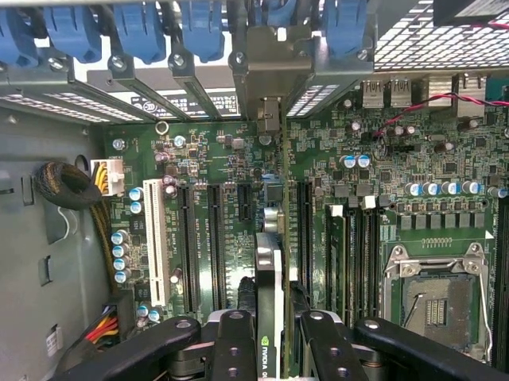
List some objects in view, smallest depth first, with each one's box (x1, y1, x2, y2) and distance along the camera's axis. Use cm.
- blue plastic latch: [114, 2, 166, 64], 8.9 cm
- blue plastic latch: [44, 6, 102, 64], 9.0 cm
- blue plastic latch: [322, 0, 367, 58], 9.1 cm
- blue plastic latch: [179, 1, 225, 63], 9.1 cm
- white pci slot: [143, 179, 169, 306], 20.9 cm
- cylindrical capacitor: [129, 187, 143, 201], 21.1 cm
- cylindrical capacitor: [434, 142, 454, 153], 21.2 cm
- cylindrical capacitor: [111, 229, 129, 245], 21.3 cm
- cylindrical capacitor: [340, 156, 356, 169], 21.3 cm
- cylindrical capacitor: [112, 244, 130, 258], 21.4 cm
- cylindrical capacitor: [461, 181, 480, 194], 21.5 cm
- black pcie slot: [297, 182, 313, 306], 21.5 cm
- cylindrical capacitor: [115, 268, 131, 283], 21.6 cm
- cylindrical capacitor: [422, 183, 439, 196], 21.6 cm
- cylindrical capacitor: [441, 182, 458, 195], 21.6 cm
- cylindrical capacitor: [404, 183, 422, 197], 21.7 cm
- black pcie slot: [207, 185, 227, 310], 21.7 cm
- black pcie slot: [177, 186, 200, 313], 21.8 cm
- cylindrical capacitor: [488, 187, 508, 198], 21.8 cm

